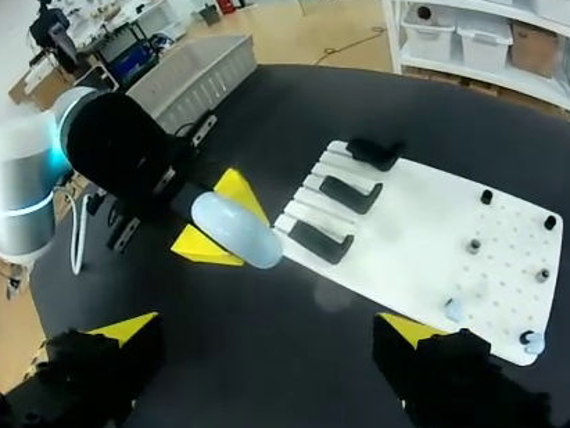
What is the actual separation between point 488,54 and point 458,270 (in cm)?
151.3

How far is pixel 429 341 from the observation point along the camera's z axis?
0.074m

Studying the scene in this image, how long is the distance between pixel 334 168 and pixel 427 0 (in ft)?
4.523

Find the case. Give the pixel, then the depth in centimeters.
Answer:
(235, 230), 14.6 centimeters

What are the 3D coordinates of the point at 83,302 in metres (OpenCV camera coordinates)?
(-0.306, 0.135, 0.356)

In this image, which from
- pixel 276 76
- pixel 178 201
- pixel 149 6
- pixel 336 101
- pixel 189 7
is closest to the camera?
pixel 178 201

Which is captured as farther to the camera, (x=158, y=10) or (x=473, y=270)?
(x=158, y=10)

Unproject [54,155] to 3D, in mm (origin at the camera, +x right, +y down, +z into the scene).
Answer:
(-254, -65, 247)

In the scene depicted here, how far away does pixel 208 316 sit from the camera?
28.9 cm

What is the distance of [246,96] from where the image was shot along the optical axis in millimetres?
504

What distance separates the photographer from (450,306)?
0.209 metres

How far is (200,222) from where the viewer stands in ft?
0.497

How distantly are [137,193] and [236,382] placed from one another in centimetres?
19.1

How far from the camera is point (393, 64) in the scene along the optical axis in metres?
1.534

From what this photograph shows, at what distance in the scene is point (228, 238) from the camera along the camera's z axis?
0.146m

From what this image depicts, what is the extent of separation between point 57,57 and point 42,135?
220.8cm

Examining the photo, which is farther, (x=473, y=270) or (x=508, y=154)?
(x=508, y=154)

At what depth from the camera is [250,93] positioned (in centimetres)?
50.7
